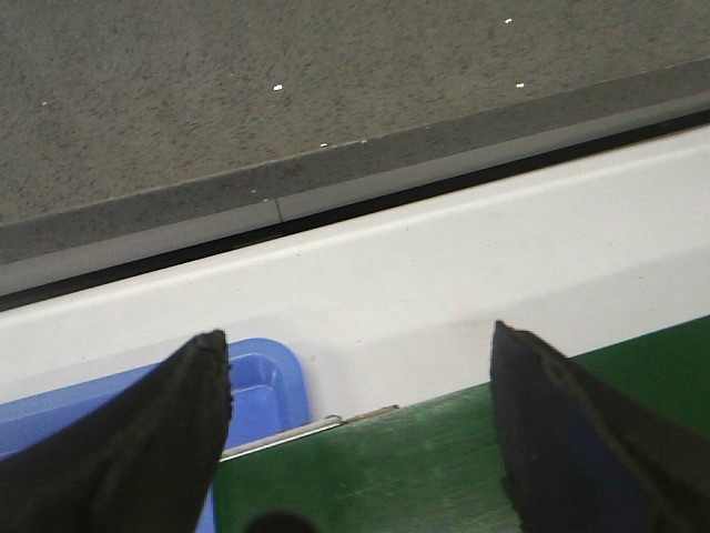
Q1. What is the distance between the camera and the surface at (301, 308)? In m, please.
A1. 0.437

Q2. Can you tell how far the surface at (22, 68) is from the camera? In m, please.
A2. 0.492

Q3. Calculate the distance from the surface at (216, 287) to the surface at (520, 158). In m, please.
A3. 0.295

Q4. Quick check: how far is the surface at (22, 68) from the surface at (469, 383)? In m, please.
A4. 0.470

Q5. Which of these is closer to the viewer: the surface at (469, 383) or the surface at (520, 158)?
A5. surface at (469, 383)

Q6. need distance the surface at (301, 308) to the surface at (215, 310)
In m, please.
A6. 0.070

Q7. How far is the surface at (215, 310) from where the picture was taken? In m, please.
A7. 0.441

